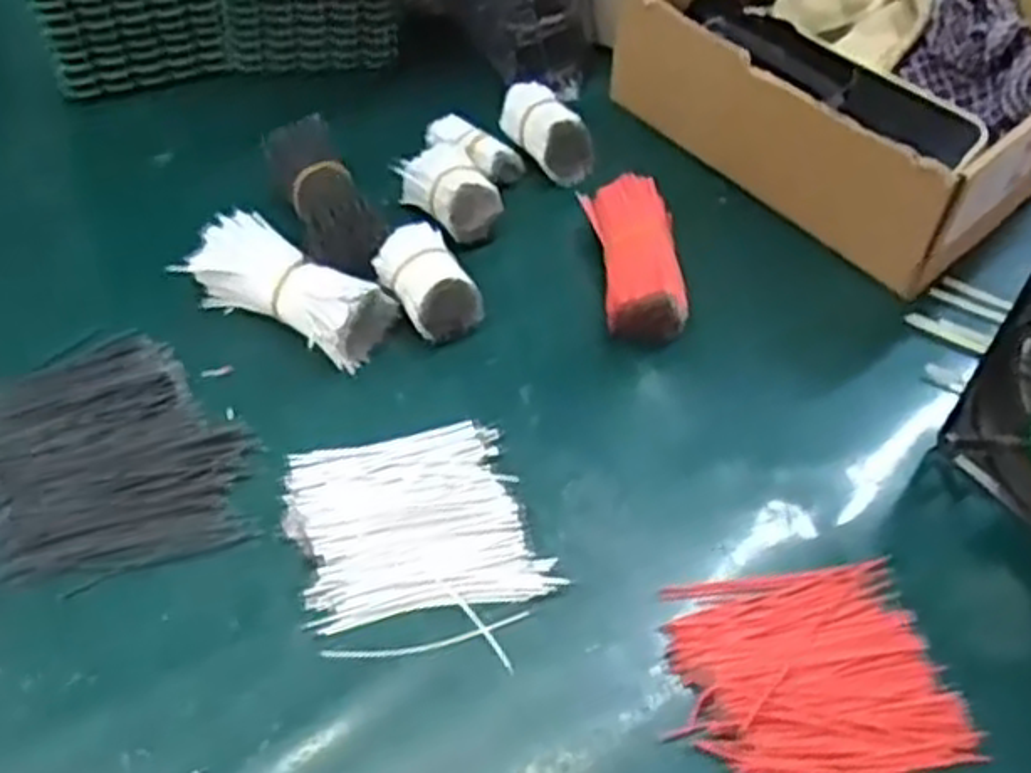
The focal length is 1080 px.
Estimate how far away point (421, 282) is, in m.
0.504
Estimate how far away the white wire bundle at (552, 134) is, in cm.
59.1
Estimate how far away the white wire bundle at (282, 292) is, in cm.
50.9
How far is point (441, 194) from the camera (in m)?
0.545
